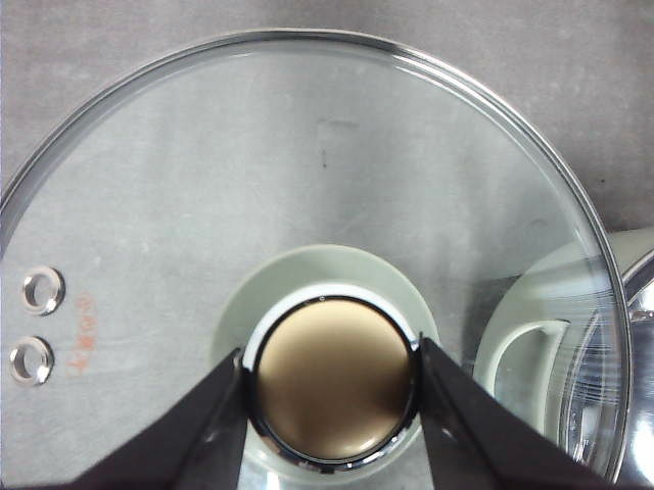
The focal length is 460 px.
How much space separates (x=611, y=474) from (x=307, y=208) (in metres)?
0.268

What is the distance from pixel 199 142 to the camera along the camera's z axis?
0.379m

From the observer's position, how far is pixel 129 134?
37.6 centimetres

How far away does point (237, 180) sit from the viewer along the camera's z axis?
14.86 inches

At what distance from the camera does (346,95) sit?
0.394 m

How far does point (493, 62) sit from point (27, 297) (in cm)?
42.2

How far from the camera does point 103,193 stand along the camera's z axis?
368 mm

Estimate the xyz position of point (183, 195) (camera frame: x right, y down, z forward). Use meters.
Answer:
(-0.126, -0.039, 0.373)

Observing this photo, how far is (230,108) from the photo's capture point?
38.4 cm

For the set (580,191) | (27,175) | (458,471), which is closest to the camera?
(458,471)

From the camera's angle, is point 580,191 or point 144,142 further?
point 144,142

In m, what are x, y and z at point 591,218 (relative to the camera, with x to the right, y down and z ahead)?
(0.096, -0.010, 0.180)

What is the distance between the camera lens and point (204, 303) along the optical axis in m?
0.363

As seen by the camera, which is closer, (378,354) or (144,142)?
(378,354)

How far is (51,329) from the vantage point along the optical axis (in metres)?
0.353

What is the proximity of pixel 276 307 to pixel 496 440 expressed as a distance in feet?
0.189

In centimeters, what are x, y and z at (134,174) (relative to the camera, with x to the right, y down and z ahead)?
(-16.4, -5.6, 37.2)

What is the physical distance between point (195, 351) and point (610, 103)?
40.3 cm

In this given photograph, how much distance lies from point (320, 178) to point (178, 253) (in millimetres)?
128

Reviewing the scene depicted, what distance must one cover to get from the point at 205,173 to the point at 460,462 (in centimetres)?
33.3

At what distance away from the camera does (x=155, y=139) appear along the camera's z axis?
1.236ft

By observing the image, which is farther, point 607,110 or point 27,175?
point 607,110

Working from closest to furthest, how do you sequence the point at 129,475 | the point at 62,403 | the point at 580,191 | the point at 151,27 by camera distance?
the point at 129,475 → the point at 580,191 → the point at 62,403 → the point at 151,27
